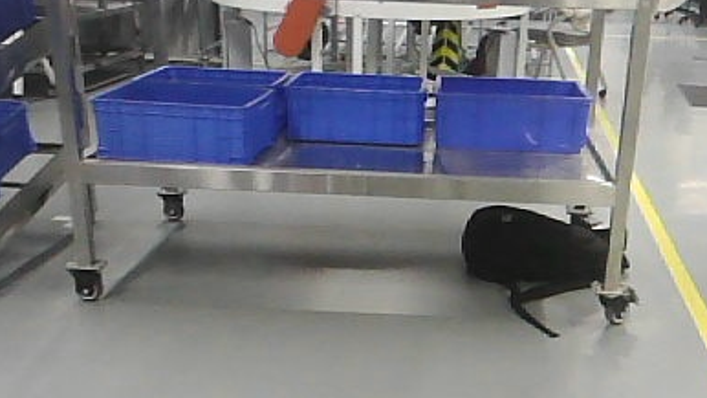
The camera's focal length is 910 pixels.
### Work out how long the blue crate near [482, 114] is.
~1.4 ft

